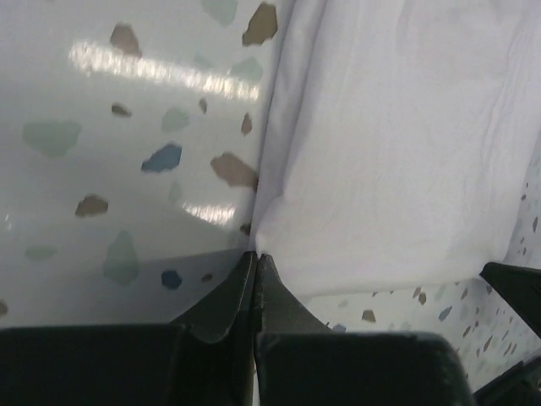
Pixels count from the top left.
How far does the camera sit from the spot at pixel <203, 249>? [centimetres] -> 14.0
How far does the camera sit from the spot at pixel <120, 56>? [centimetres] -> 10.6
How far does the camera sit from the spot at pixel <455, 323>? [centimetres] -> 29.8
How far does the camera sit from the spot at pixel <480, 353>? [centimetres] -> 35.3
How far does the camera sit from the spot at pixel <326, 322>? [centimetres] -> 19.6
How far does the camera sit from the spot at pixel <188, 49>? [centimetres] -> 11.7
